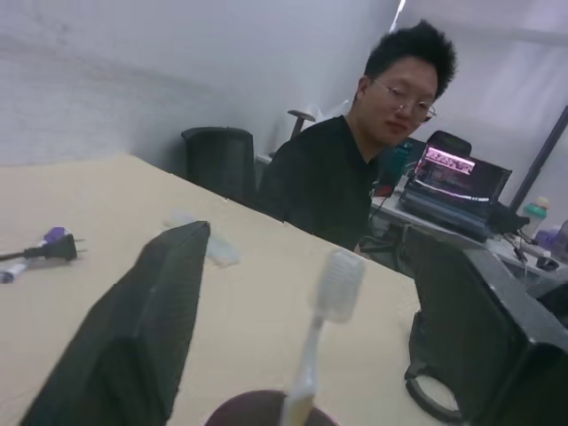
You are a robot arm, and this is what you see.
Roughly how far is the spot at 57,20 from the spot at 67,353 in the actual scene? Straight line: 32.7 inches.
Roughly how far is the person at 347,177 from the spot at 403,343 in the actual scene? Straight line: 19.0 inches.
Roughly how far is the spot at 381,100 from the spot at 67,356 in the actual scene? Straight line: 34.5 inches.
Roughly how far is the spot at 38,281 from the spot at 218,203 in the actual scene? Straight line: 17.9 inches.
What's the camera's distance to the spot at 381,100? Somewhere near 33.1 inches.
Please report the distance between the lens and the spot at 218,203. Its depth is about 32.3 inches.
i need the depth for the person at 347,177 Its depth is about 34.9 inches.
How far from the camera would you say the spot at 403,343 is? Its depth is about 19.3 inches.
